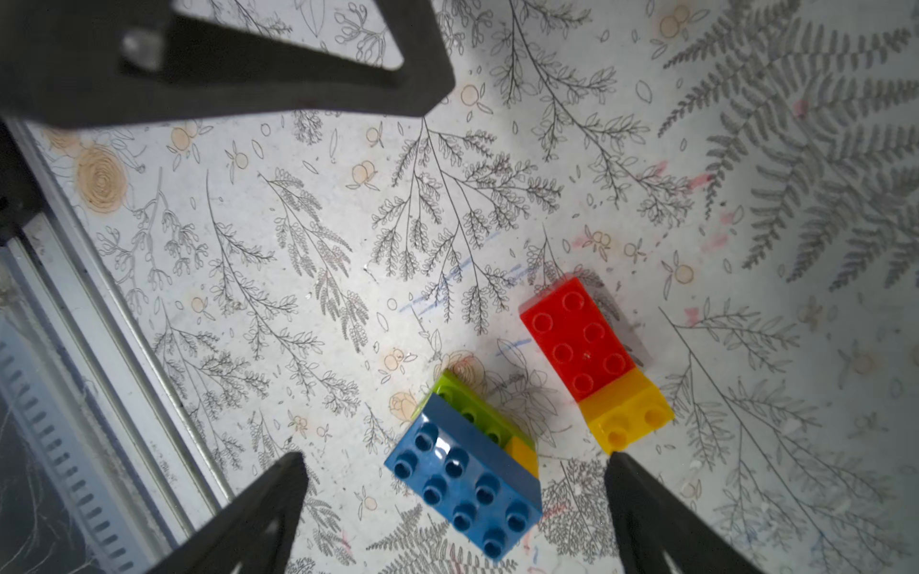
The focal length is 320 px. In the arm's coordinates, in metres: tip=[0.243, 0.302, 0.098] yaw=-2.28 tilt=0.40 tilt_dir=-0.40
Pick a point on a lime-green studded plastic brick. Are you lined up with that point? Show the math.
Lime-green studded plastic brick: at (480, 413)
Going straight down, the gripper lands at: (476, 370)
Error right in the picture ~ 0.003 m
Error up in the picture ~ -0.019 m
Picture right, in the arm's axes = (cos(yaw), sin(yaw)) = (cos(-2.28), sin(-2.28)) = (-0.651, -0.759)
Picture up, in the arm's axes = (-sin(yaw), cos(yaw)) = (0.759, -0.651)
Move = error right * picture right + error up * picture up = 0.003 * (-0.651, -0.759) + (-0.019) * (0.759, -0.651) = (-0.016, 0.010) m
Target = tip + move = (0.243, 0.302) + (-0.016, 0.010) = (0.227, 0.312) m
Distance to move = sqrt((-0.016)**2 + 0.010**2) = 0.019 m
Lined up (within 0.02 m)? 0.019 < 0.02, so yes
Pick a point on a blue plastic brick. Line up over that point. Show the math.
Blue plastic brick: at (445, 459)
Going straight down, the gripper lands at: (476, 370)
Error right in the picture ~ -0.009 m
Error up in the picture ~ -0.020 m
Picture right, in the arm's axes = (cos(yaw), sin(yaw)) = (cos(-2.28), sin(-2.28)) = (-0.651, -0.759)
Picture up, in the arm's axes = (-sin(yaw), cos(yaw)) = (0.759, -0.651)
Move = error right * picture right + error up * picture up = -0.009 * (-0.651, -0.759) + (-0.020) * (0.759, -0.651) = (-0.009, 0.020) m
Target = tip + move = (0.243, 0.302) + (-0.009, 0.020) = (0.234, 0.322) m
Distance to move = sqrt((-0.009)**2 + 0.020**2) = 0.022 m
Lined up already (within 0.02 m)? 0.022 >= 0.02, so no
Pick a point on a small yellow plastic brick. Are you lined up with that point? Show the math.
Small yellow plastic brick: at (627, 409)
Going straight down, the gripper lands at: (476, 370)
Error right in the picture ~ 0.065 m
Error up in the picture ~ 0.001 m
Picture right, in the arm's axes = (cos(yaw), sin(yaw)) = (cos(-2.28), sin(-2.28)) = (-0.651, -0.759)
Picture up, in the arm's axes = (-sin(yaw), cos(yaw)) = (0.759, -0.651)
Move = error right * picture right + error up * picture up = 0.065 * (-0.651, -0.759) + 0.001 * (0.759, -0.651) = (-0.042, -0.050) m
Target = tip + move = (0.243, 0.302) + (-0.042, -0.050) = (0.201, 0.252) m
Distance to move = sqrt((-0.042)**2 + (-0.050)**2) = 0.065 m
Lined up (within 0.02 m)? 0.065 >= 0.02, so no
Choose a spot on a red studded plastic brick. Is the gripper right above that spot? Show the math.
Red studded plastic brick: at (572, 333)
Going straight down, the gripper lands at: (476, 370)
Error right in the picture ~ 0.046 m
Error up in the picture ~ 0.026 m
Picture right, in the arm's axes = (cos(yaw), sin(yaw)) = (cos(-2.28), sin(-2.28)) = (-0.651, -0.759)
Picture up, in the arm's axes = (-sin(yaw), cos(yaw)) = (0.759, -0.651)
Move = error right * picture right + error up * picture up = 0.046 * (-0.651, -0.759) + 0.026 * (0.759, -0.651) = (-0.010, -0.052) m
Target = tip + move = (0.243, 0.302) + (-0.010, -0.052) = (0.233, 0.250) m
Distance to move = sqrt((-0.010)**2 + (-0.052)**2) = 0.053 m
Lined up (within 0.02 m)? 0.053 >= 0.02, so no
